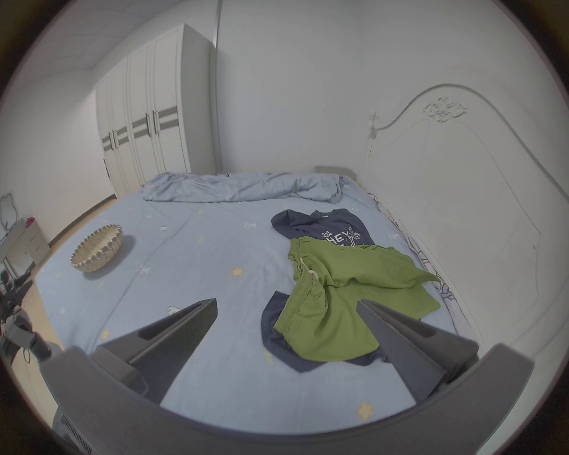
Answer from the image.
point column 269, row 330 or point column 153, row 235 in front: Point column 269, row 330
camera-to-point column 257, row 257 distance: 47.3 cm
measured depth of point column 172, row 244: 49.7 cm
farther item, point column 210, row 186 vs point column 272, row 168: Point column 272, row 168
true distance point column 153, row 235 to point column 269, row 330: 61.6 cm
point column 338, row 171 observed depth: 163.0 cm
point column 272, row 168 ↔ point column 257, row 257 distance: 144.7 cm
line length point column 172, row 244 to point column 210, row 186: 47.7 cm
